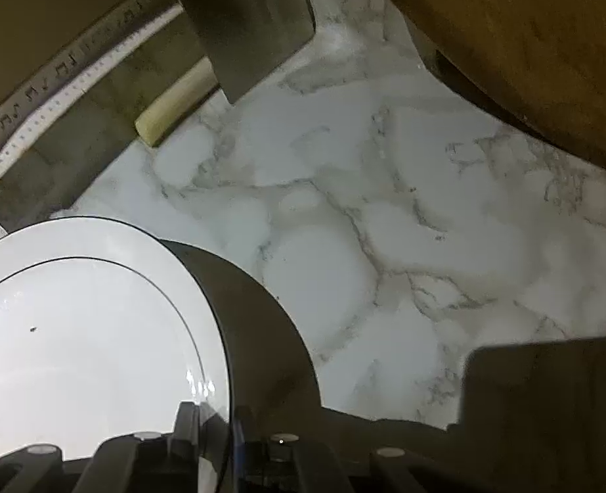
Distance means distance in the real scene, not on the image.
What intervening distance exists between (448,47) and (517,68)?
3.8cm

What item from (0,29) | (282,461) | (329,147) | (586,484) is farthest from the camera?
(329,147)

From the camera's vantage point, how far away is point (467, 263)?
0.23 metres

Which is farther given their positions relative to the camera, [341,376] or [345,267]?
[345,267]

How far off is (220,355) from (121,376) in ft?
0.18

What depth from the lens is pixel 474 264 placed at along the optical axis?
234 mm

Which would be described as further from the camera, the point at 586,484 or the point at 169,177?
the point at 169,177

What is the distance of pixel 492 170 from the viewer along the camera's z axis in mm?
263

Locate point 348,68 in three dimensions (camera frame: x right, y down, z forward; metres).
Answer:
(0.034, -0.121, 0.318)

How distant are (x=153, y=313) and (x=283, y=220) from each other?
0.10 metres

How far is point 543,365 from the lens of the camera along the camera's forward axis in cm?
20.4

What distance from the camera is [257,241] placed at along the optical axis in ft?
0.83

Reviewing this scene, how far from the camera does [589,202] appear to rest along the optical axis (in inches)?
9.72

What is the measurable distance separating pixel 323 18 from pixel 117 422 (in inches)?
11.72

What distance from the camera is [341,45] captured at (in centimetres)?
33.1

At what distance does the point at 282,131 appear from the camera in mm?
292

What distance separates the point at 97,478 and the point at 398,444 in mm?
150

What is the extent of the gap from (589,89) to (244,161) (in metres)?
0.20

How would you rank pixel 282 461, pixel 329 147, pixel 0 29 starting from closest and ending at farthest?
pixel 282 461 → pixel 0 29 → pixel 329 147

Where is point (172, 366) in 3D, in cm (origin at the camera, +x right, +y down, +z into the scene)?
(-4.6, 4.2, 16.5)

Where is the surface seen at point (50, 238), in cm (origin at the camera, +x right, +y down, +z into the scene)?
(-10.8, -0.5, 19.2)

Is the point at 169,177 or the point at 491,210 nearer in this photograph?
the point at 491,210

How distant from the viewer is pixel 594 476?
0.17m
